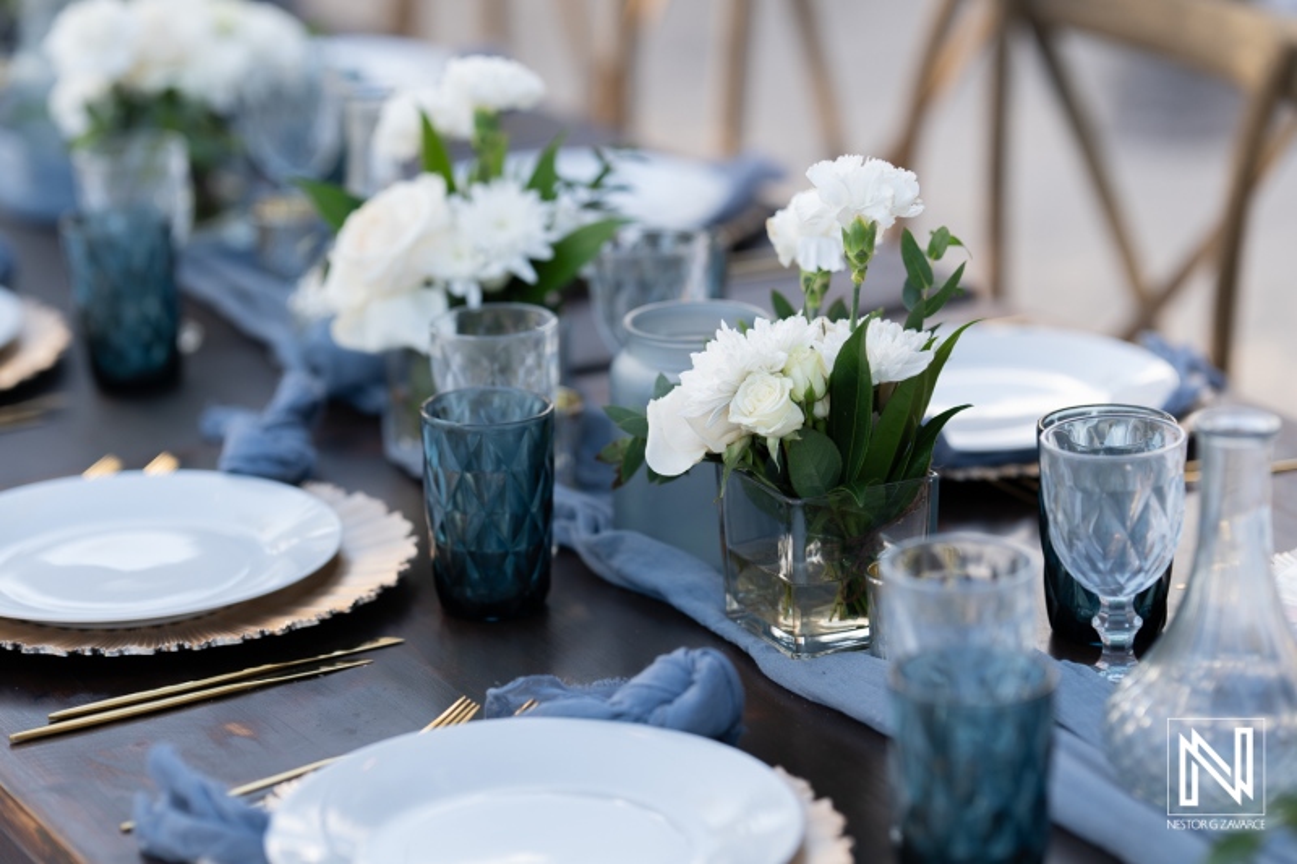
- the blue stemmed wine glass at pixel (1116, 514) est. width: 7 centimetres
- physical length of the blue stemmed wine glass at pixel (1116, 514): 14 centimetres
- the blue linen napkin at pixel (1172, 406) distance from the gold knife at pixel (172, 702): 74 centimetres
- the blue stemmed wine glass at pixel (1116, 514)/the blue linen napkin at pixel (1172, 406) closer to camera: The blue stemmed wine glass
